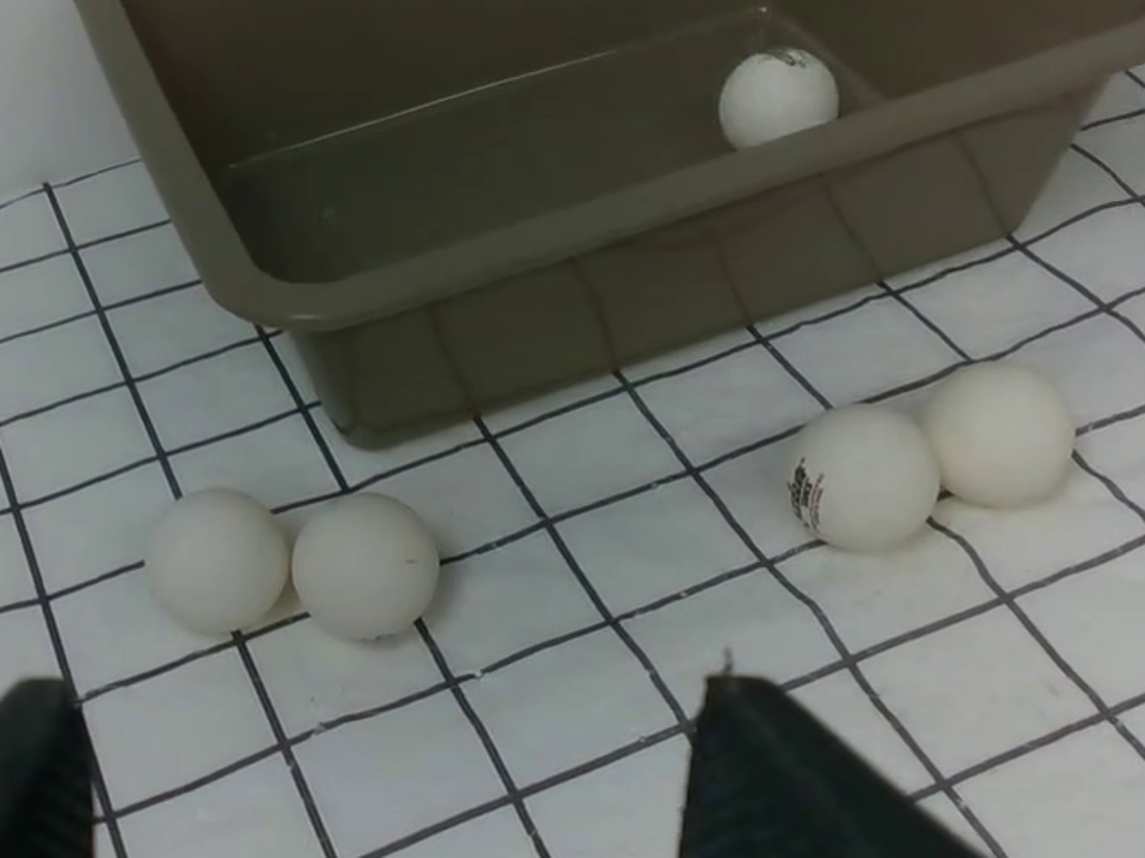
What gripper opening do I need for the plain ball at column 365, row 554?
approximately 40 millimeters

